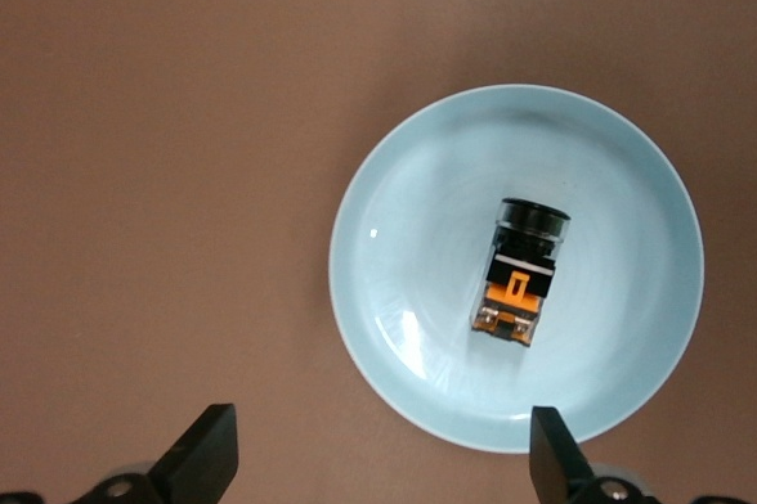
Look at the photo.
How far do the fingertips need to slide left or right to match up with the switch?
Right 0.059 metres.

What's the straight-line gap from fingertip to the plate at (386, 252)?
0.118 metres.

